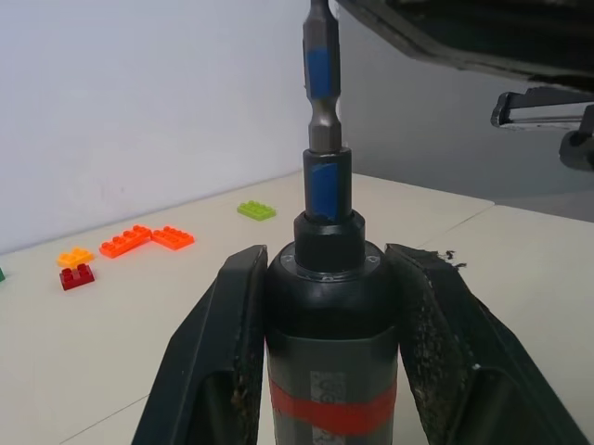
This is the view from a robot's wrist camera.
Prompt: How far does the camera sit from the spot at (462, 298)? Tell me briefly.
Response: Looking through the camera, the spot at (462, 298) is about 0.067 meters away.

Prompt: How far does the camera sit from the spot at (497, 325)? Tell me briefly.
Response: Looking through the camera, the spot at (497, 325) is about 0.063 meters away.

Prompt: How far does the camera sit from the spot at (326, 149)? Tell me briefly.
Response: Looking through the camera, the spot at (326, 149) is about 0.076 meters away.

Prompt: How far does the camera sit from the spot at (381, 342)? Tell me briefly.
Response: Looking through the camera, the spot at (381, 342) is about 0.080 meters away.

Prompt: How far does the camera sit from the spot at (342, 359)? Tell me briefly.
Response: Looking through the camera, the spot at (342, 359) is about 0.078 meters away.

